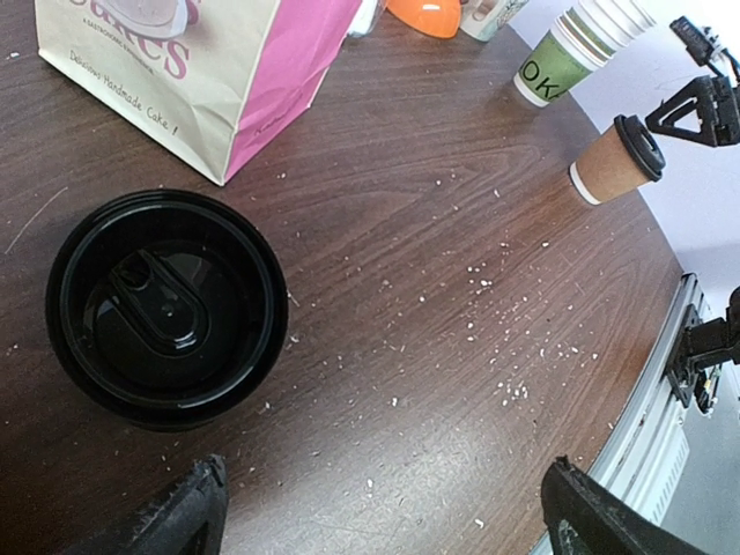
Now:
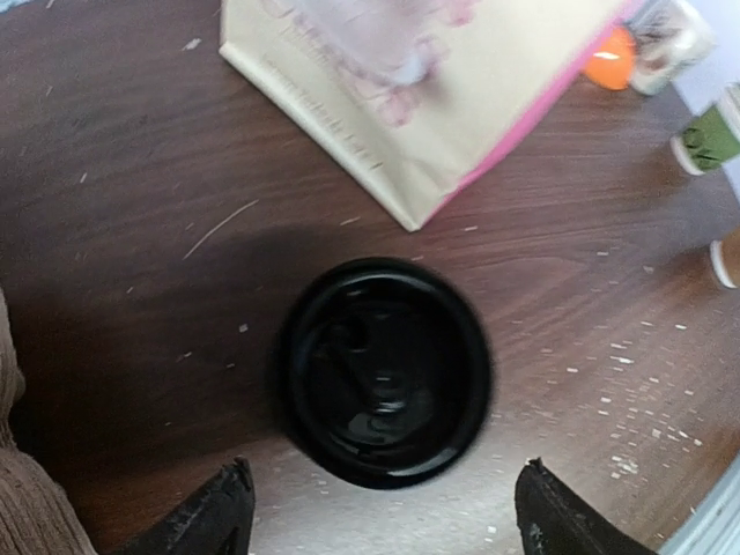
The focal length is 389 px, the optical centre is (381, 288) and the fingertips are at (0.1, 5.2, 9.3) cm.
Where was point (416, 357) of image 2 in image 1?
[207, 288]
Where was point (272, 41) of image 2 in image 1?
[76, 33]
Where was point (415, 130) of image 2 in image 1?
[194, 77]
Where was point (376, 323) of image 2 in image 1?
[159, 260]
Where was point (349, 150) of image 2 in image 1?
[152, 122]
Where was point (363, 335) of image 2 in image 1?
[147, 274]
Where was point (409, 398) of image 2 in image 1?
[205, 329]
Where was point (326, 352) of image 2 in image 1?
[116, 302]
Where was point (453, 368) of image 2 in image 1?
[245, 291]
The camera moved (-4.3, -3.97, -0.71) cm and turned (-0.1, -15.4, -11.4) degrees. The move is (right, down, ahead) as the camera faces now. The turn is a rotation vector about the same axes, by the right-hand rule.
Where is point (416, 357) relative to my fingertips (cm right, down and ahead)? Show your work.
Same point in image 1: (207, 288)
Lens distortion: too large to triangulate
Depth by eye ≈ 16.6 cm
Right of the camera = (x − centre x) × depth / focal length = (416 − 381) × 16.6 / 389 = 1.5 cm
Down from the camera = (y − centre y) × depth / focal length = (357 − 288) × 16.6 / 389 = 2.9 cm
Offset = (right, down, depth) − fingertips = (1.5, 2.9, 16.6) − (0.1, 5.2, 9.3) = (1.4, -2.3, 7.3) cm
Would closing now pinch that exact spot? no
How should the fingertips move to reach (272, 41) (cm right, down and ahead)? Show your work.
Same point in image 1: (76, 33)
Lens distortion: too large to triangulate
Depth by eye ≈ 21.3 cm
Right of the camera ≈ -7.1 cm
Down from the camera ≈ -16.2 cm
Offset = (right, down, depth) − fingertips = (-7.1, -16.2, 21.3) − (0.1, 5.2, 9.3) = (-7.2, -21.4, 12.0) cm
Would closing now pinch that exact spot? no
